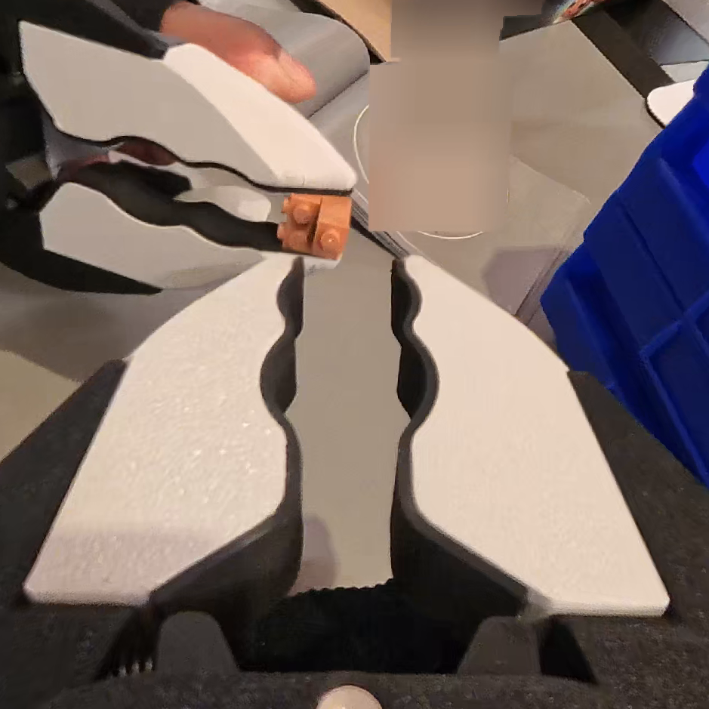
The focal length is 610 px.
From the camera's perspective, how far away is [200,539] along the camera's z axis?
70mm

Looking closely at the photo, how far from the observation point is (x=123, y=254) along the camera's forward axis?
180 millimetres

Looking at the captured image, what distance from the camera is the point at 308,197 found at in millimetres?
157

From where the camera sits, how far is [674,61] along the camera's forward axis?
20.34 inches

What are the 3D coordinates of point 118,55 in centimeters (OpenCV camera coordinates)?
(-5.9, -7.5, 14.5)

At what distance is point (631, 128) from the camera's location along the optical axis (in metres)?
0.45

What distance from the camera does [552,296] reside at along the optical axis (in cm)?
30.2

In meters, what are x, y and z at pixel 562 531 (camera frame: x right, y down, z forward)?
(0.024, 0.020, 0.073)

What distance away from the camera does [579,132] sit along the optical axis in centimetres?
43.8

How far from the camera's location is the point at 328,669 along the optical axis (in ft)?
0.79

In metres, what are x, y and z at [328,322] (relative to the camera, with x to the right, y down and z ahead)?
(-0.014, -0.019, 0.317)

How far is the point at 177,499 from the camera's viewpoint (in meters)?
0.07

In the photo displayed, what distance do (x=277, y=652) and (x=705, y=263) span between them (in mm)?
209
